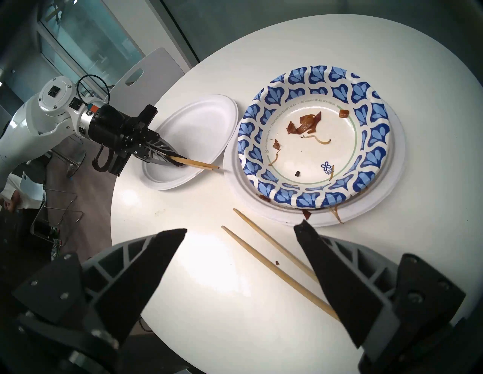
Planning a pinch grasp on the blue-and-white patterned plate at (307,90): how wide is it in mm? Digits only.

178

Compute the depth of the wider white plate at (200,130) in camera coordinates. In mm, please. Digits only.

401

